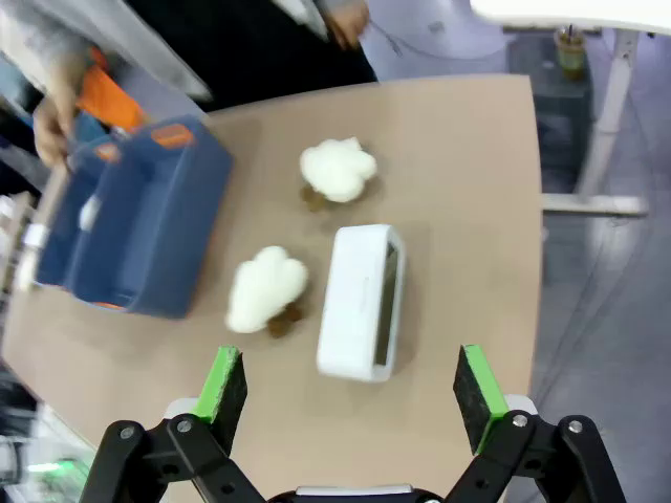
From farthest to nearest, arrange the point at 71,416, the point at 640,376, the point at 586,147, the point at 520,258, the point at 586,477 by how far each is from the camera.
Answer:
the point at 586,147
the point at 640,376
the point at 71,416
the point at 520,258
the point at 586,477

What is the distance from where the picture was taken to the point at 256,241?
46.6 cm

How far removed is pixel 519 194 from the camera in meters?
0.354

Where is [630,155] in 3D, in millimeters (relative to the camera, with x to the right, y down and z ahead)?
(1021, -358, 1005)

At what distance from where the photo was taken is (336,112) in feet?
1.605

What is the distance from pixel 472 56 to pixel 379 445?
5.398 feet

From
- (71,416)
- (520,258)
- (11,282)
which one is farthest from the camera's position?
(11,282)

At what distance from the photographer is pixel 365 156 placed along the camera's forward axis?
16.03 inches

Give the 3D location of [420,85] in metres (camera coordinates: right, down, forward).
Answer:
(0.109, -0.224, 0.449)

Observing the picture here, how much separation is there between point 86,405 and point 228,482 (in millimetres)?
603

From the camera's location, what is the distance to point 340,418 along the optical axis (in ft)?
1.149

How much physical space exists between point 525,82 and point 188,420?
0.476 metres

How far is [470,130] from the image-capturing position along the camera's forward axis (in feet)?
1.308

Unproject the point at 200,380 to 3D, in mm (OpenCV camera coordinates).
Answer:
(-166, 150, 428)

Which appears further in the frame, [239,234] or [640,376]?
[640,376]

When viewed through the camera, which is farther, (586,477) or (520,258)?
(520,258)

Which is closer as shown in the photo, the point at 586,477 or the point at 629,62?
the point at 586,477

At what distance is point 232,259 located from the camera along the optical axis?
47.3cm

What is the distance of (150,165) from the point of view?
58.7 centimetres

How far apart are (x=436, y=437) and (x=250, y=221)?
33.9cm

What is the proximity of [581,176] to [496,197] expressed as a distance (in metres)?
0.914

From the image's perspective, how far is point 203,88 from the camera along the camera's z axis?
57.7cm

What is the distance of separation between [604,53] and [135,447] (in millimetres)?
1692
